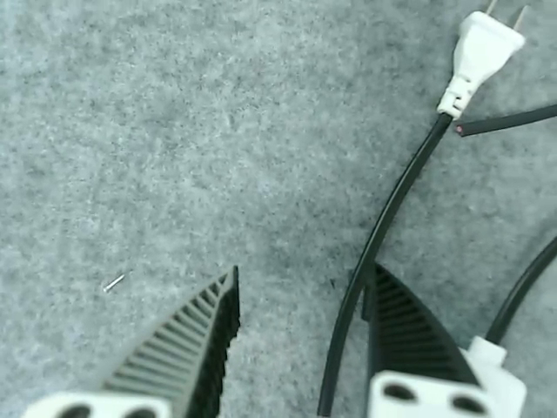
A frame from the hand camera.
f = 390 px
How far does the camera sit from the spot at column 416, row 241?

Estimated at 6.4 in.

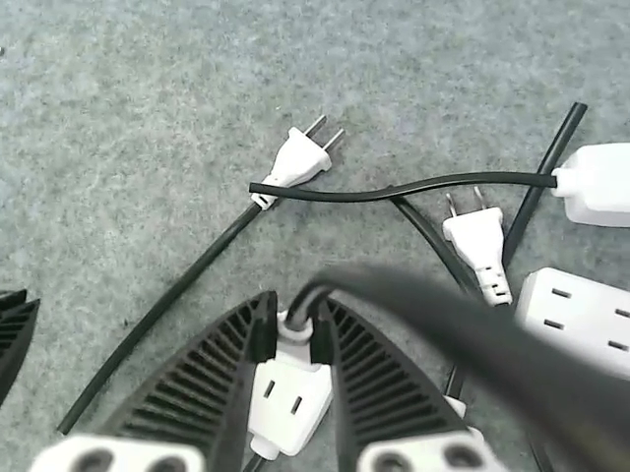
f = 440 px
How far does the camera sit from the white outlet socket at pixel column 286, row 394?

Estimated at 6.5 in.

